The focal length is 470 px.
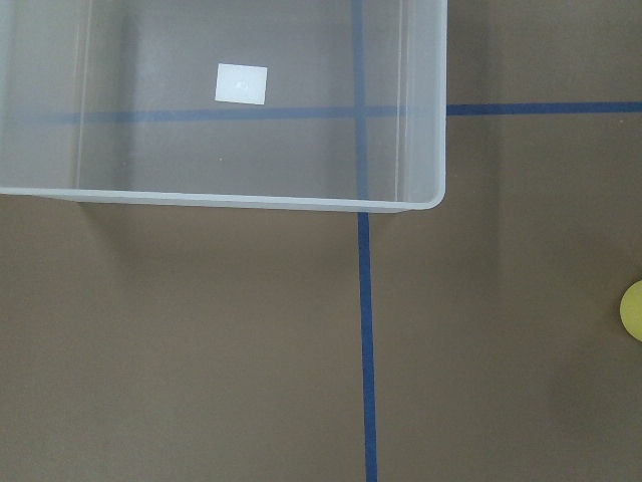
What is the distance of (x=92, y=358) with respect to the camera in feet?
1.360

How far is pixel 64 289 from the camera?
41.7 centimetres

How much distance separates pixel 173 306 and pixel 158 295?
1.6 centimetres

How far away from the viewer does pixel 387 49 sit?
429 mm

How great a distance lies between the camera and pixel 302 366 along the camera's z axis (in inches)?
16.37

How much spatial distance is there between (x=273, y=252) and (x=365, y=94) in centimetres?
16.7

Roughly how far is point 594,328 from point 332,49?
0.347 metres

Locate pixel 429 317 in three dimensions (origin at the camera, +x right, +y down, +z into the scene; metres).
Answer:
(0.097, 0.066, 0.419)

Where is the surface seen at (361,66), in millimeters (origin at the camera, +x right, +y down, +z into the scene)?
(37, -162, 428)

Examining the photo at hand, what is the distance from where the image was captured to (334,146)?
425 mm

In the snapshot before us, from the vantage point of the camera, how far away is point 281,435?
0.413 m

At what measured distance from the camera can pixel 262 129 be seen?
42.5cm

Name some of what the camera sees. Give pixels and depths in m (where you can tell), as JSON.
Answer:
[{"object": "desk", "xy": [201, 351], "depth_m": 0.416}, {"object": "yellow cup", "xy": [634, 311]}, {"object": "clear box", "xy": [421, 121]}]

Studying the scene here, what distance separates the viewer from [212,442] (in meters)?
0.412

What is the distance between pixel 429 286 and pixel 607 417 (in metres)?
0.197
